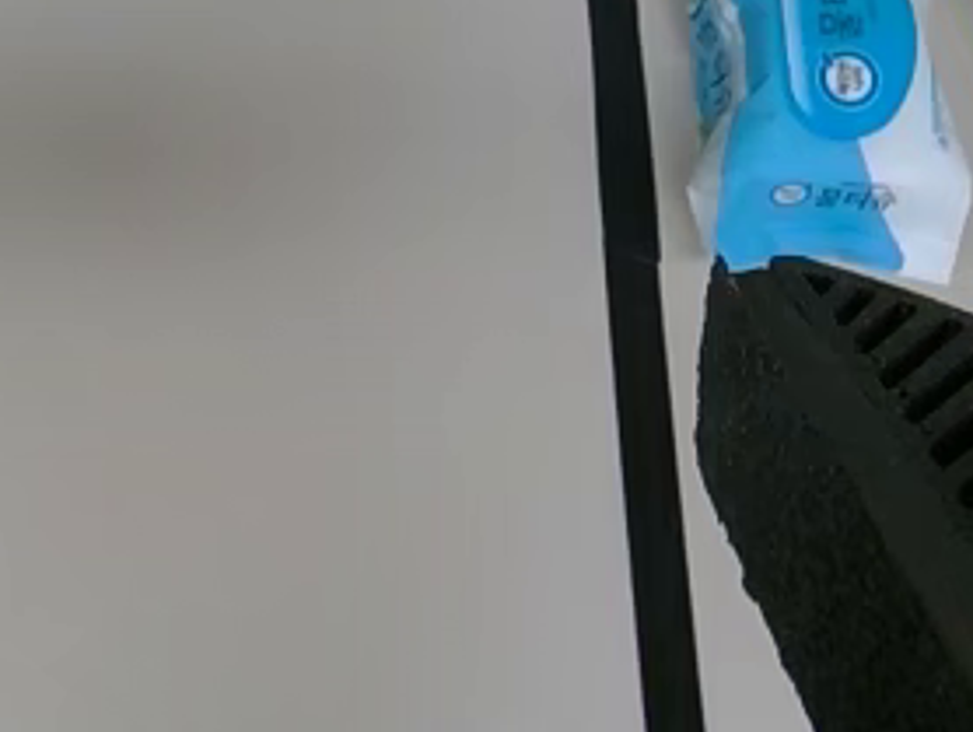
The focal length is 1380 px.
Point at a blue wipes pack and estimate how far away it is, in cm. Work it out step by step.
Location: (834, 159)
Endpoints: (699, 80), (934, 76)
Apparent span = √((934 - 699)² + (80 - 76)²) = 235 px
Physical span ≈ 7.6 cm
Depth = focal length · physical span / apparent span = 1380 · 7.6 / 235 = 44.6 cm
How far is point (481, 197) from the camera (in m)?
0.482
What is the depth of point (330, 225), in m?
0.477
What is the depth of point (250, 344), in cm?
45.8
